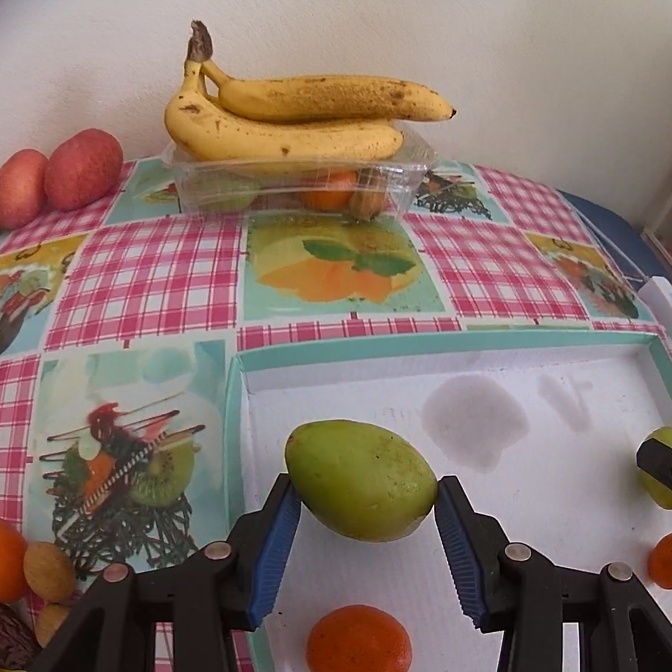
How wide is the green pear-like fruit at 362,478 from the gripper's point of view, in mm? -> 48 millimetres
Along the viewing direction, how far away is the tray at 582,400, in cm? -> 19.2 centimetres
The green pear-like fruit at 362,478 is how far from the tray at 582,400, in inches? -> 6.5 inches
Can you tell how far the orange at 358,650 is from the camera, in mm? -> 90 millimetres
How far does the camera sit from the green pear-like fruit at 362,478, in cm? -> 9.8 centimetres
